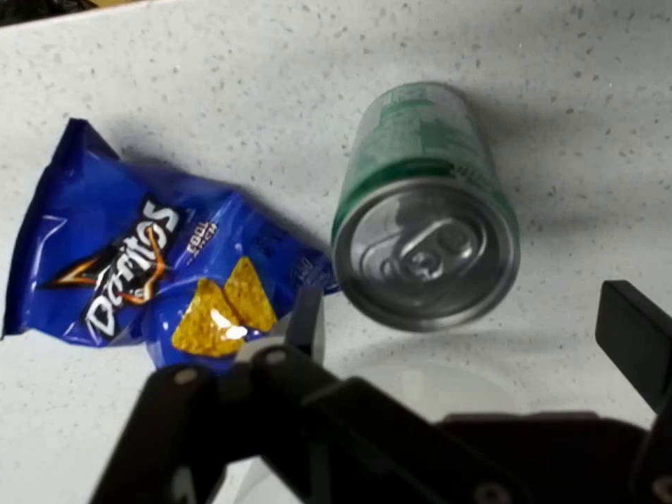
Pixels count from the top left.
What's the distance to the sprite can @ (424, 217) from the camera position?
5.5 inches
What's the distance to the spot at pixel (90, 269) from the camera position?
10.3 inches
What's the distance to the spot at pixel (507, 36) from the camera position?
8.1 inches
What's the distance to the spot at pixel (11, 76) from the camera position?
9.4 inches
